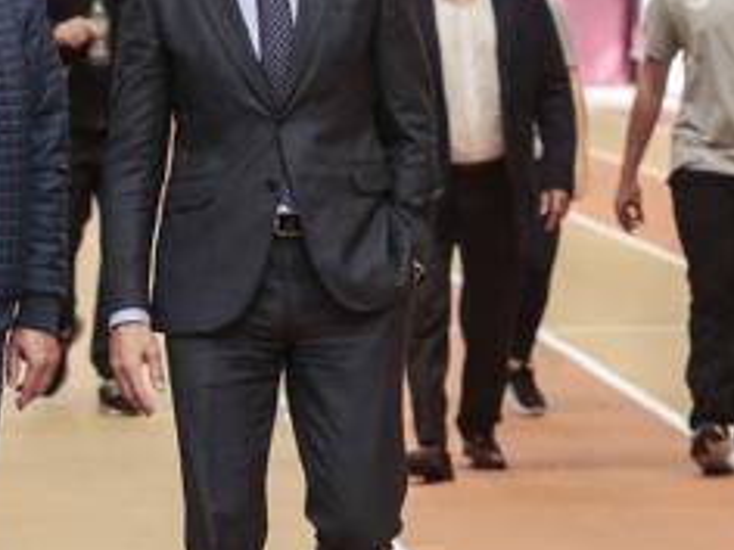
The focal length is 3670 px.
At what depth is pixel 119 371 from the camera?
22.6 feet

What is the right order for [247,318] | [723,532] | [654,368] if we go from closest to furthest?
[247,318] → [723,532] → [654,368]

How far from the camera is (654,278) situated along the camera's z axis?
19.4 meters

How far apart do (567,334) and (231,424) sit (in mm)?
9731

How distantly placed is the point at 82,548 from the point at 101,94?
306 cm

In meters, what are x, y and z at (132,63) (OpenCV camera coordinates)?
(-0.44, -0.40, 6.91)

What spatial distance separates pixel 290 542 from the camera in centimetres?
1060

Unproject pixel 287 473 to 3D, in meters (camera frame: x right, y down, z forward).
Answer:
(-0.26, 0.65, 12.06)

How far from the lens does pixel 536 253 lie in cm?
1315

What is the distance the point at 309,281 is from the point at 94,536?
3.99m

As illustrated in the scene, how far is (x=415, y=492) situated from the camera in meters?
11.7

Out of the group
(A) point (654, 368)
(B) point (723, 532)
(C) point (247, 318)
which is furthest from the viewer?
(A) point (654, 368)

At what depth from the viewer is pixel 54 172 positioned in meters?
6.96

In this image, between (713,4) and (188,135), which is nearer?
(188,135)

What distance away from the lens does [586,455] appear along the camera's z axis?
41.5 feet

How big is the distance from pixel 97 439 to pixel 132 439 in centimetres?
12

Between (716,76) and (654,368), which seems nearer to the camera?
(716,76)

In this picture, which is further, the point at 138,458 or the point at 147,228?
the point at 138,458

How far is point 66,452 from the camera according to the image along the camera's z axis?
12600 mm

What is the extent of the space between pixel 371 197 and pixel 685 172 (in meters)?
5.21

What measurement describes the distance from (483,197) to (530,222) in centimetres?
40

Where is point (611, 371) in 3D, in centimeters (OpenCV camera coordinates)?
(101, 40, 1515)

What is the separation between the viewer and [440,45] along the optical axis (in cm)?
1181
